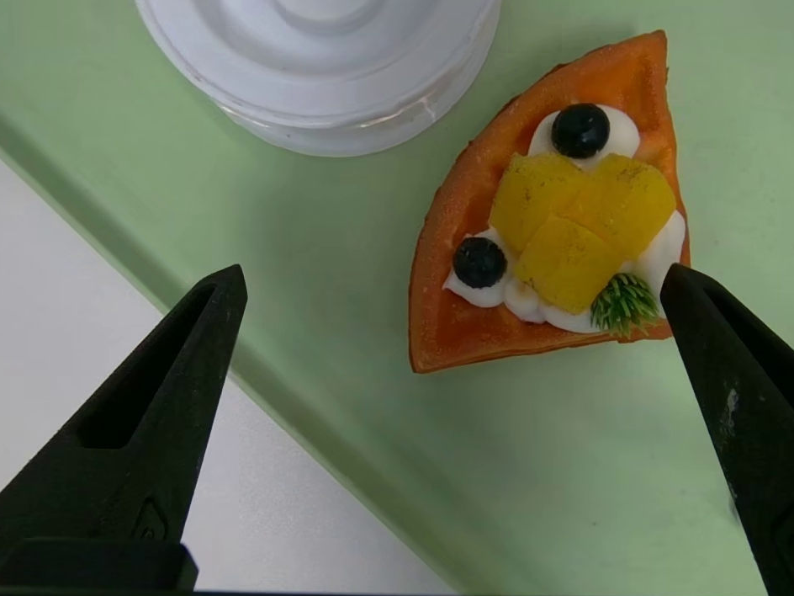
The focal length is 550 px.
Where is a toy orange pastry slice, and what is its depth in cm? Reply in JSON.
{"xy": [552, 244], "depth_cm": 12.4}
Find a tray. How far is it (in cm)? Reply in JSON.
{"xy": [532, 465], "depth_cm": 18.1}
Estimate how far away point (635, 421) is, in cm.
17.9
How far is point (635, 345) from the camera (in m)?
0.178
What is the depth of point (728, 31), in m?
0.172
